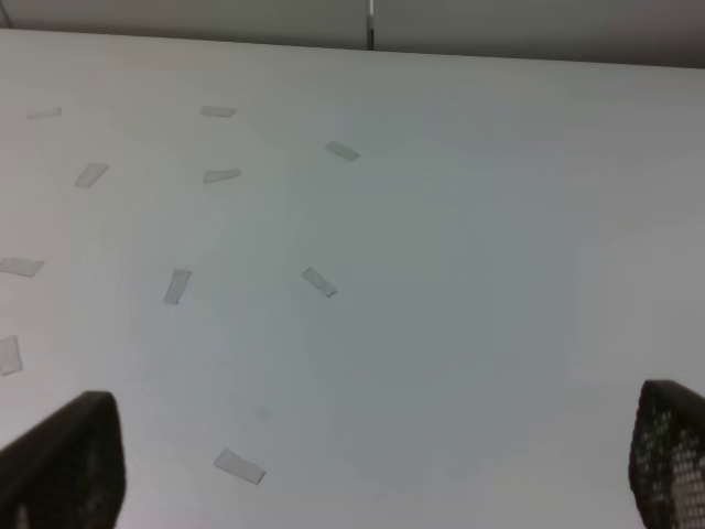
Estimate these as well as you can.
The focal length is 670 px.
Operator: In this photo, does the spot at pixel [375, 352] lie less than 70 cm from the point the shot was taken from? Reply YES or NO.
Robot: YES
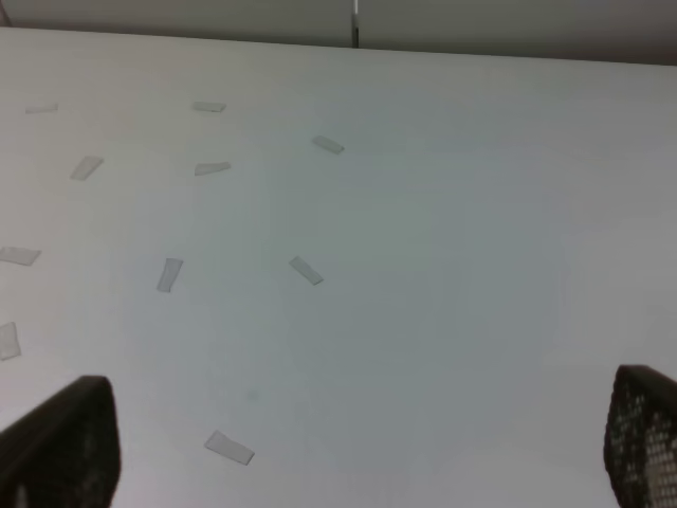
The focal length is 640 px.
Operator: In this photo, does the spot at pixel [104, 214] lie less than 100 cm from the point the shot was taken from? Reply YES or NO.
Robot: YES
